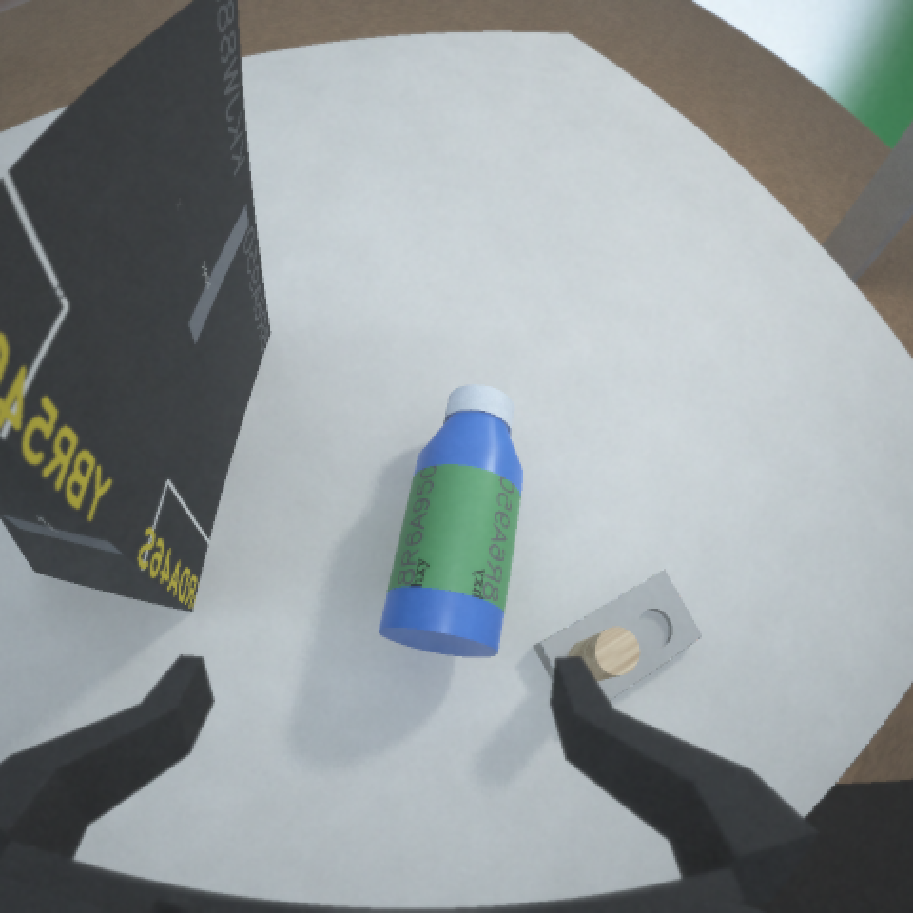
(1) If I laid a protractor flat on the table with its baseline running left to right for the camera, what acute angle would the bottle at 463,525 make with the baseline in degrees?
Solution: 80°
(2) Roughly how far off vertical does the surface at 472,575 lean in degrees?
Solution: 77°
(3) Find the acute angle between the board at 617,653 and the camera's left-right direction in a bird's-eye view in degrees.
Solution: 28°
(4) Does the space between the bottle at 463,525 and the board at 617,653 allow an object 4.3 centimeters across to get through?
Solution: Nope
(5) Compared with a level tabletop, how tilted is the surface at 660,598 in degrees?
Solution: 1°
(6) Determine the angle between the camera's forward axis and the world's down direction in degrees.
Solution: 29°
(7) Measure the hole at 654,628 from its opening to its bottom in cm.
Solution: 0.3 centimeters
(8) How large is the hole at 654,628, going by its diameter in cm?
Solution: 1.9 centimeters
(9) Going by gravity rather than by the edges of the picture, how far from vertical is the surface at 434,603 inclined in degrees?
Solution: 74°
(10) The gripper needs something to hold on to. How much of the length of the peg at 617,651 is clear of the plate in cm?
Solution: 3.0 centimeters
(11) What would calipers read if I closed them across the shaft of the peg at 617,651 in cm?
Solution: 1.9 centimeters
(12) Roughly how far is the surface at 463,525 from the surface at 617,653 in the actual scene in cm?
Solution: 7.5 centimeters
